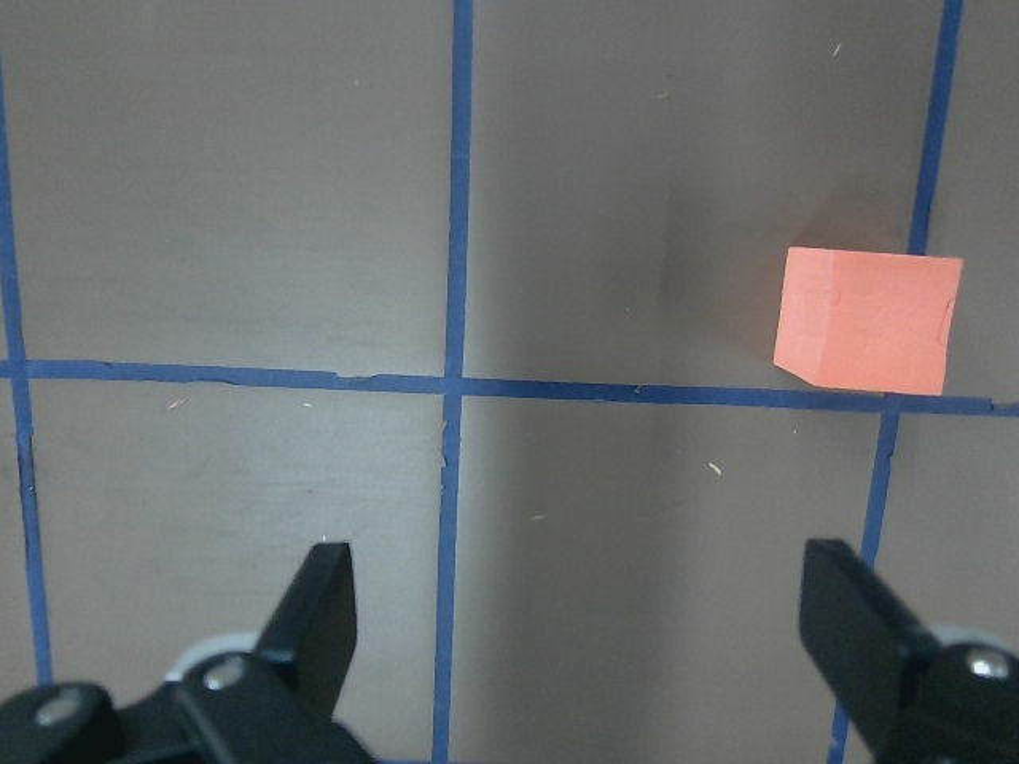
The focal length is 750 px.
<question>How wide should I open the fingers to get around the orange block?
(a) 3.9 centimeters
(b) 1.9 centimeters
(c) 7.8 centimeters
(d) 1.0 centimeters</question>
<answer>c</answer>
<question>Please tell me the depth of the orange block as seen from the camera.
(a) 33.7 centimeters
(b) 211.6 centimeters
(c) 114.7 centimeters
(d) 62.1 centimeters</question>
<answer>a</answer>
